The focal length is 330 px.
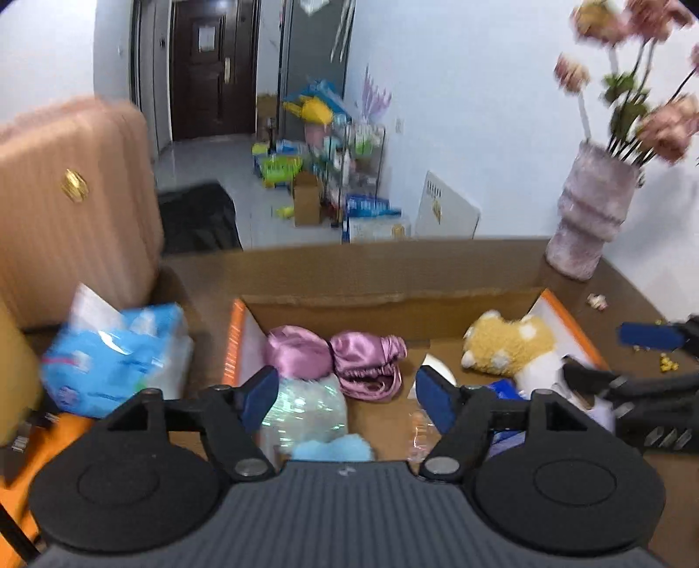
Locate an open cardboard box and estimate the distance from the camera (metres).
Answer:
(393, 314), 0.307 metres

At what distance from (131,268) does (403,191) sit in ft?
5.106

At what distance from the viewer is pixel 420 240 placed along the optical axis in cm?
52.2

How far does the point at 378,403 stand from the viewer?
11.06 inches

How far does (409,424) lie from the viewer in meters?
0.266

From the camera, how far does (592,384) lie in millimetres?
233

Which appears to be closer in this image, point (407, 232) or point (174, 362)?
point (174, 362)

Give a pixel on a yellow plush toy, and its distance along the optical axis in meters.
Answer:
(507, 345), 0.290 meters

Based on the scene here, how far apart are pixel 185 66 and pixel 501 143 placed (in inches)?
162.61

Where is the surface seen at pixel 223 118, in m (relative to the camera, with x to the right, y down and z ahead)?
(-1.665, -2.295, 3.685)

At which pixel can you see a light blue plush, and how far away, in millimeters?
(331,448), 199 millimeters

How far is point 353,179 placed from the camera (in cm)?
193.2

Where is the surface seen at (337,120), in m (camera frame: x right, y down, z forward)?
(-0.077, -1.129, 1.960)

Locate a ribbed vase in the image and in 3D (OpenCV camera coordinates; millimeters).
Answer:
[590,210], at (400, -134, 420)

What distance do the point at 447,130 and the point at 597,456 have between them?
1.390 m

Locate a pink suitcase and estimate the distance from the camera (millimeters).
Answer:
(74, 206), 213 millimeters

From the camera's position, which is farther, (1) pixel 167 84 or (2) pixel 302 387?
(1) pixel 167 84

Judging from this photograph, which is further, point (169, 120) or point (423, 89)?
point (169, 120)

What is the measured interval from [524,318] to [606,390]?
4.80 inches

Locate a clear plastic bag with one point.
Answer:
[305, 406]

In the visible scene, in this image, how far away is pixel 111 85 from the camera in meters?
1.682

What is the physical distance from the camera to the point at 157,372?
0.222 meters

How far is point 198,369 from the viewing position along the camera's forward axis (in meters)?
0.288
